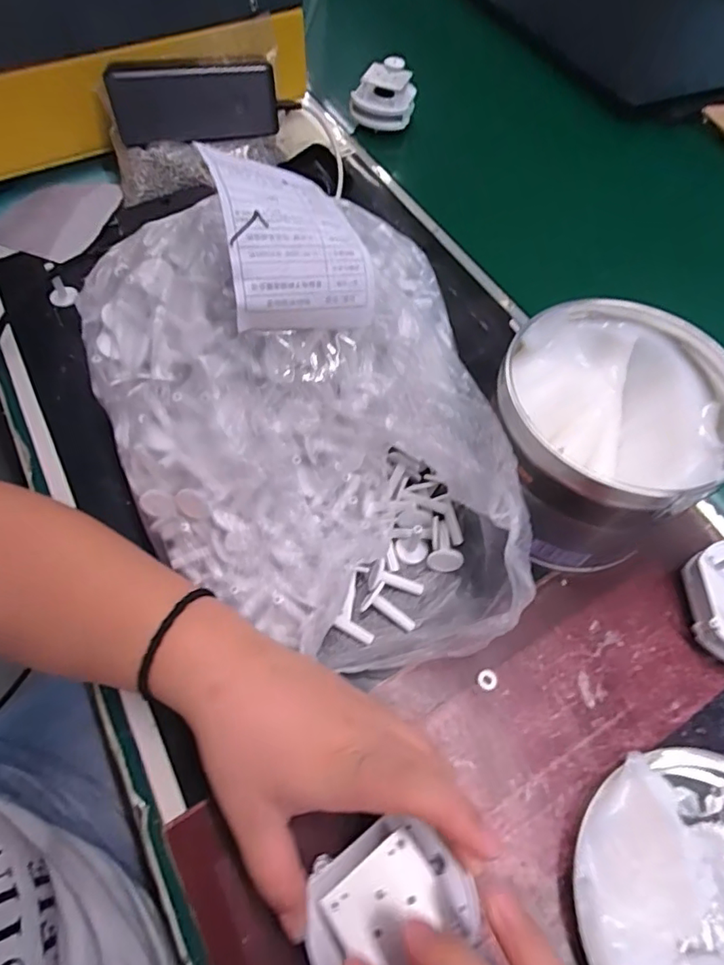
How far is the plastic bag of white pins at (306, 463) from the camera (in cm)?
28.5
